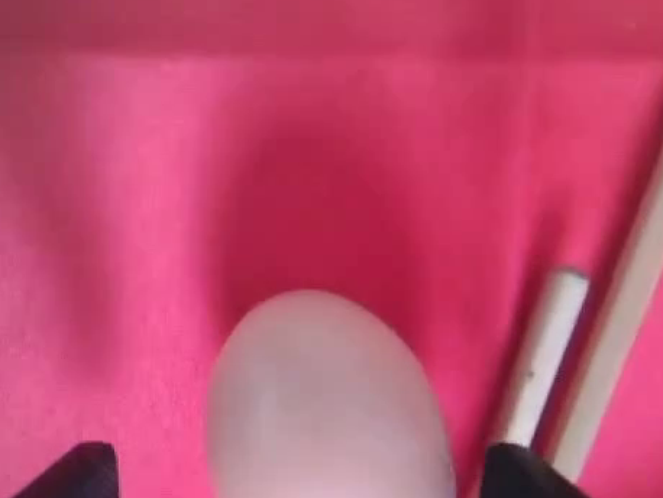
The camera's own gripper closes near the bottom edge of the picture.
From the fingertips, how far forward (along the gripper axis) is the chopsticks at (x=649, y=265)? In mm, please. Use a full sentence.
Along the tool axis, the chopsticks at (x=649, y=265) sits beyond the tool tip by 25 mm.
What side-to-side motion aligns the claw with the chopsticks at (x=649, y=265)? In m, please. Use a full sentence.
To line the gripper up with the chopsticks at (x=649, y=265), it needs to move 0.064 m right.
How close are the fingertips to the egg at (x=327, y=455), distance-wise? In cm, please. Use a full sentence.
From the fingertips, the distance to the egg at (x=327, y=455) comes to 1.3 cm.
